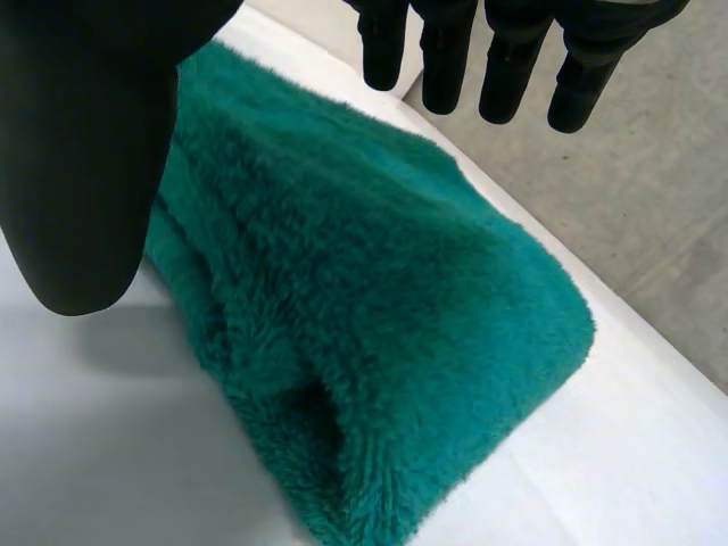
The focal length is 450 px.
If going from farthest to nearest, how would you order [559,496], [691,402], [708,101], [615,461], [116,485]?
[708,101] → [691,402] → [615,461] → [559,496] → [116,485]

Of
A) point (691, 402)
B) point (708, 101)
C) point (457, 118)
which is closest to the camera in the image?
point (691, 402)

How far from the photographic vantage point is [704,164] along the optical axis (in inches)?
22.93

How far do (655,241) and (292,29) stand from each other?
2.039 ft

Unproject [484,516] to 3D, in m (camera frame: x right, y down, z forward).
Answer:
(0.039, 0.079, 0.141)

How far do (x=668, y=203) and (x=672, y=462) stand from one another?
1.526 feet

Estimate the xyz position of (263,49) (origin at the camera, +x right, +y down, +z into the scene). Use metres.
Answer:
(-0.107, -0.244, 0.495)

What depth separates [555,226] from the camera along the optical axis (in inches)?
27.85

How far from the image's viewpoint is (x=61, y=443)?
10.2 cm

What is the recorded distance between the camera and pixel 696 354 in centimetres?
57.2

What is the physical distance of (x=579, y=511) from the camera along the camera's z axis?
0.569ft

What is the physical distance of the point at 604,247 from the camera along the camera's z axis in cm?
65.8

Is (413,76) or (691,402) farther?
(413,76)

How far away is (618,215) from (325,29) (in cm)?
54.0

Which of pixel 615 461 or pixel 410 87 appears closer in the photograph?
pixel 615 461

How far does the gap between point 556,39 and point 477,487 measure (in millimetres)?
786

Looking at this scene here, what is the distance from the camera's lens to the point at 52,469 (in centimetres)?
9.7

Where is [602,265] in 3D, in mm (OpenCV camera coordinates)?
(358, -5, 658)

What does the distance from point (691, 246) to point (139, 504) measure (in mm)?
692

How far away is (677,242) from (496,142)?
32.7 cm

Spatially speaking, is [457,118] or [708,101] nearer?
[708,101]

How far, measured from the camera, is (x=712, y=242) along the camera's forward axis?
1.873 feet

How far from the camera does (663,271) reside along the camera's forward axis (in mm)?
604
